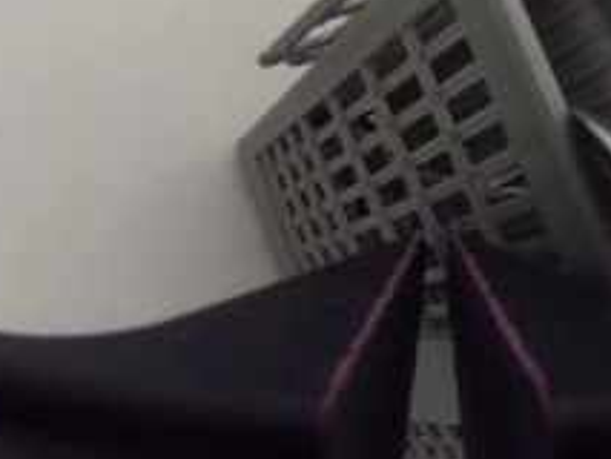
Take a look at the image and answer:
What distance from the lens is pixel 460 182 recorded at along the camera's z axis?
0.106 meters

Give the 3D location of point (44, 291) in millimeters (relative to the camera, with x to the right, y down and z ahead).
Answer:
(-68, 19, 159)

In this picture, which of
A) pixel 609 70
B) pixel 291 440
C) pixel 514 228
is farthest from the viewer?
pixel 609 70

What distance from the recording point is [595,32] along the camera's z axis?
0.148 m

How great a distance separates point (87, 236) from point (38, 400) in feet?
0.406

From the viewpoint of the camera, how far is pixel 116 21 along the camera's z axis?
0.180 metres

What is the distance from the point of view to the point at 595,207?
0.086m

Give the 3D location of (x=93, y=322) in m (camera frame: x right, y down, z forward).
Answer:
(-0.055, 0.026, 0.163)

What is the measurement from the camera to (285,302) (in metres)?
0.070

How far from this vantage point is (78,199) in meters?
0.168

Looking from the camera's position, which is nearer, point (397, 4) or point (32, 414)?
point (32, 414)

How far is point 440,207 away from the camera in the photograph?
114 millimetres

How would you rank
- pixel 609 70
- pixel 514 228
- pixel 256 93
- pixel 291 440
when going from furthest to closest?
pixel 256 93
pixel 609 70
pixel 514 228
pixel 291 440

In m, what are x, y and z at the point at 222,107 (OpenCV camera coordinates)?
(-0.025, -0.035, 0.189)

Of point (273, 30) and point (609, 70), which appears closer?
point (609, 70)

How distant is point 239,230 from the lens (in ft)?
0.605

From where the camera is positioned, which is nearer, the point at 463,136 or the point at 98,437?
the point at 98,437

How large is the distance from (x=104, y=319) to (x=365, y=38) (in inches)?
3.95

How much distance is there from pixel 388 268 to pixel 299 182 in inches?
2.88

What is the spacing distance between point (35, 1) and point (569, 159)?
15.4 cm

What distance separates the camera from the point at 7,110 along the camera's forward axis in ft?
0.534

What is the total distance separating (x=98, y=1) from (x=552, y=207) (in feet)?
0.482
